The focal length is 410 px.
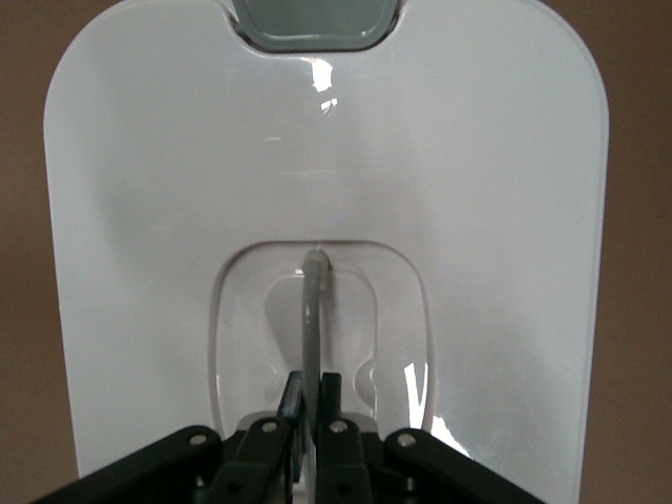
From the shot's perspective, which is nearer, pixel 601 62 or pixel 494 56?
pixel 494 56

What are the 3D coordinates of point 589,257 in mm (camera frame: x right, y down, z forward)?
(95, 0, 153)

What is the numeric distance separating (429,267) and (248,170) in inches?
3.16

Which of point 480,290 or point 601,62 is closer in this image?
point 480,290

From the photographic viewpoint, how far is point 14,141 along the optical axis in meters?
0.390

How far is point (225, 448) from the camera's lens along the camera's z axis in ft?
0.374

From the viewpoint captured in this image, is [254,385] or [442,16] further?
[254,385]

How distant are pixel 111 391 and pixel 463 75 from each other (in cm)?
19.3

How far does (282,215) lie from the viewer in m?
0.161

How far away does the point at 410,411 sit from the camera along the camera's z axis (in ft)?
0.557

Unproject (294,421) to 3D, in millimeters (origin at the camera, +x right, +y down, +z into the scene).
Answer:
(-14, 52, 128)

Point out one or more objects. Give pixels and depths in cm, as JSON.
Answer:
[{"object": "thin grey handle", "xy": [312, 305], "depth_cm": 15.2}]

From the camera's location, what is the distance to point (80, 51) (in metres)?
0.155

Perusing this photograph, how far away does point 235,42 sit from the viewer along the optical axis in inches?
5.88

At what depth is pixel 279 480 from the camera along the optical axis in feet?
0.337

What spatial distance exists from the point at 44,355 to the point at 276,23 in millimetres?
450

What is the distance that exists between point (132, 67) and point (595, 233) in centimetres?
18.7

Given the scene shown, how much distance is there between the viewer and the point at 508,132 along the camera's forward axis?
14.9cm
